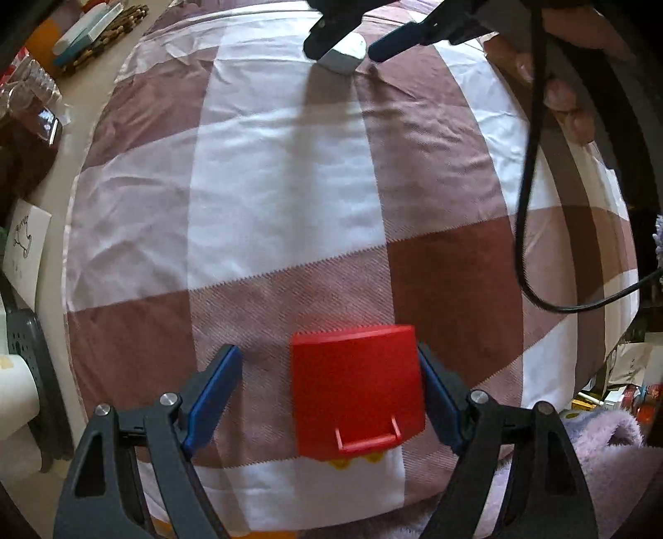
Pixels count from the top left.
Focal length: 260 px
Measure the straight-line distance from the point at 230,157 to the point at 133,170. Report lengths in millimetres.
70 millimetres.
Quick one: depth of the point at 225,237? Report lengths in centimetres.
12.3 centimetres.
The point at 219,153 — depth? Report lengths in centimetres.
12.7 centimetres.
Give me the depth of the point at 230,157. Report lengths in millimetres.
128 millimetres.
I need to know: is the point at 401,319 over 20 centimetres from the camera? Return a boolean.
False
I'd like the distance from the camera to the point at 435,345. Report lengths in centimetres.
13.1 centimetres.
